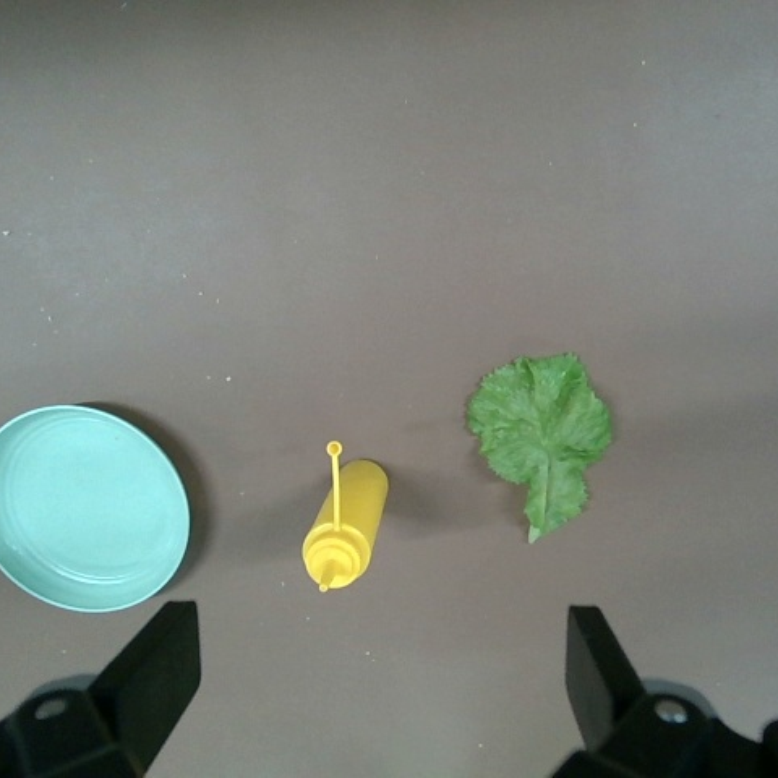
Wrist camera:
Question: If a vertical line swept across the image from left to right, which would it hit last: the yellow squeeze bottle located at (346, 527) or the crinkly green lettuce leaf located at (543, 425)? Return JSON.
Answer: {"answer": "the crinkly green lettuce leaf"}

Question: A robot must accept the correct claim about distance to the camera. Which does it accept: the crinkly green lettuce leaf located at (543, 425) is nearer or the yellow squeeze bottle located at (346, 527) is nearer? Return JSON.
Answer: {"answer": "the yellow squeeze bottle is nearer"}

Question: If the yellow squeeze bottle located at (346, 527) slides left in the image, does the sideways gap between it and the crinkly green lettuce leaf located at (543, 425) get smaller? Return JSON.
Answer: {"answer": "no"}

